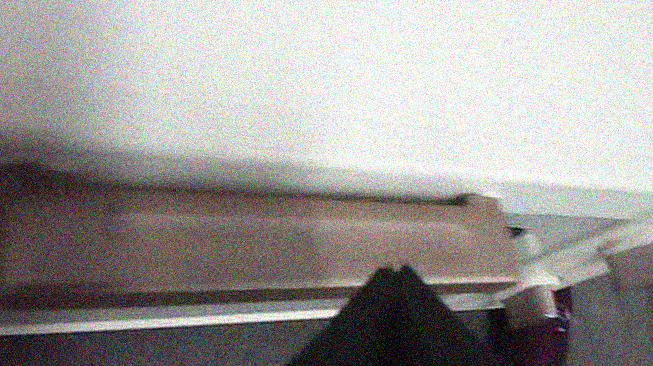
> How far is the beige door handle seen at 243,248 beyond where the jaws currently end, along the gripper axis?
approximately 0.043 m
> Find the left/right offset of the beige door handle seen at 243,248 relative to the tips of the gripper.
0.036 m left
